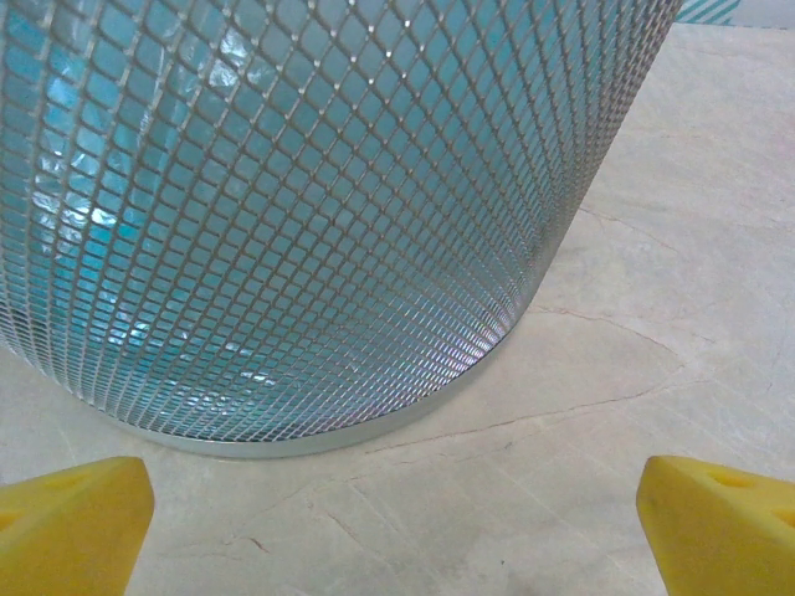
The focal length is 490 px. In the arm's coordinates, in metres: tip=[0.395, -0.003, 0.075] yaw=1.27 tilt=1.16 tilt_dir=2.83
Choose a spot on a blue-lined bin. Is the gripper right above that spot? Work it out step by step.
Blue-lined bin: at (312, 186)
Going straight down, the gripper lands at: (387, 555)
Error right in the picture ~ -0.015 m
Error up in the picture ~ 0.031 m
Picture right, in the arm's axes = (cos(yaw), sin(yaw)) = (cos(1.27), sin(1.27)) = (0.296, 0.955)
Picture up, in the arm's axes = (-sin(yaw), cos(yaw)) = (-0.955, 0.296)
Move = error right * picture right + error up * picture up = -0.015 * (0.296, 0.955) + 0.031 * (-0.955, 0.296) = (-0.034, -0.005) m
New position = tip + move = (0.395, -0.003) + (-0.034, -0.005) = (0.361, -0.008) m
Distance to move = sqrt((-0.034)**2 + (-0.005)**2) = 0.034 m
Lined up (within 0.02 m)? 0.034 >= 0.02, so no
